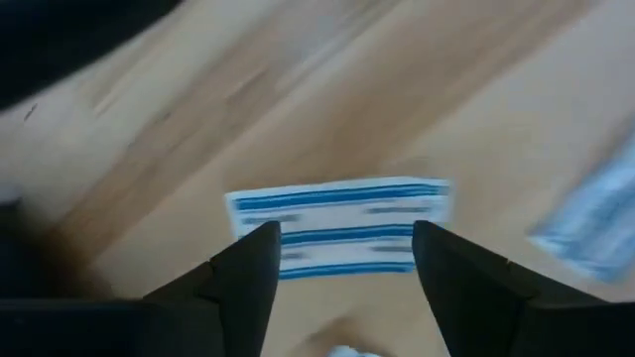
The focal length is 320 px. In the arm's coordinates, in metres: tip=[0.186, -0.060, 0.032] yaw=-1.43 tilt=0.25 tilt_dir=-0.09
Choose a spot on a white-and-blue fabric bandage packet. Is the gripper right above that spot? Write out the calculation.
White-and-blue fabric bandage packet: at (347, 219)
Spot straight below the gripper: (340, 221)
Offset right in the picture ≈ 0.003 m
Offset up in the picture ≈ 0.001 m
Picture right, in the arm's axes = (cos(yaw), sin(yaw)) = (cos(-1.43), sin(-1.43)) = (0.140, -0.990)
Picture up, in the arm's axes = (-sin(yaw), cos(yaw)) = (0.990, 0.140)
Move = offset right · picture right + offset up · picture up = 0.003 · (0.140, -0.990) + 0.001 · (0.990, 0.140) = (0.001, -0.003) m
New position = tip + move = (0.186, -0.060) + (0.001, -0.003) = (0.187, -0.063) m
Length of the move = √(0.001² + (-0.003)²) = 0.003 m
Lined up (within 0.02 m)? 0.003 < 0.02, so yes
